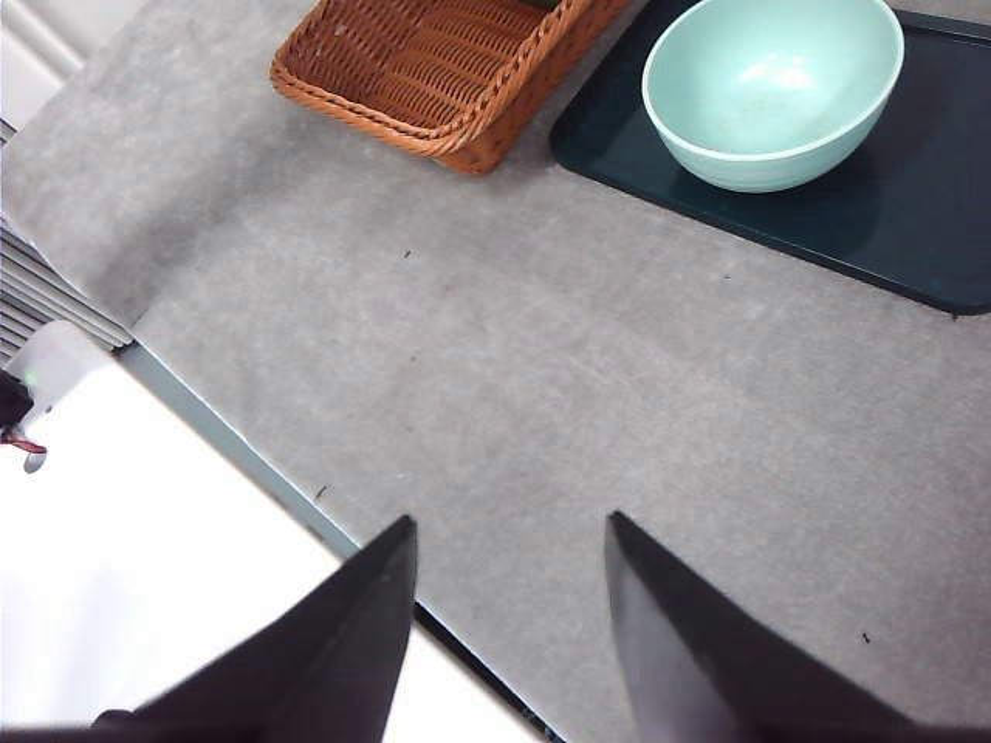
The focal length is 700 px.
After spinning the image a half circle, would the dark rectangular plate at 914,217 lie right or left of centre? Return JSON. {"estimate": "left"}
Is a left pan the correct fix for the mint-teal bowl at 771,85 being off-centre? Return JSON. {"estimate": "no"}
